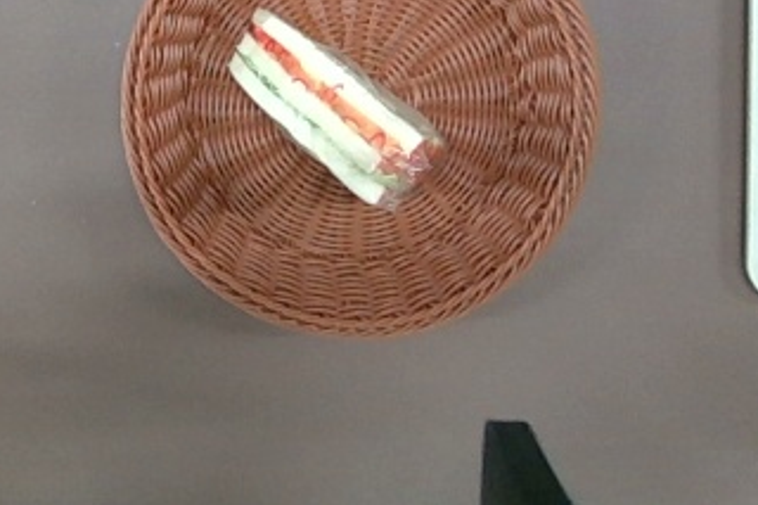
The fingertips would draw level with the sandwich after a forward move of 362 millimetres.
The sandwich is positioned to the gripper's right.
